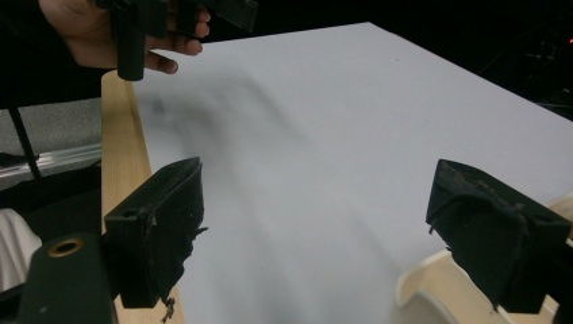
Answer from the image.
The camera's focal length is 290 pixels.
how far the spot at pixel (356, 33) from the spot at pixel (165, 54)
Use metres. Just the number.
0.369
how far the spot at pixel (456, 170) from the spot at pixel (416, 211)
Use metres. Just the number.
0.195
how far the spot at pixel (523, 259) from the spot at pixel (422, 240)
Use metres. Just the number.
0.189
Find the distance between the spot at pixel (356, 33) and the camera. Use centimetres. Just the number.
59.5
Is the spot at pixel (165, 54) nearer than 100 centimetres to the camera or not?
Yes
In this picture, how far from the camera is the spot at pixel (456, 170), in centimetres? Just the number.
8.2
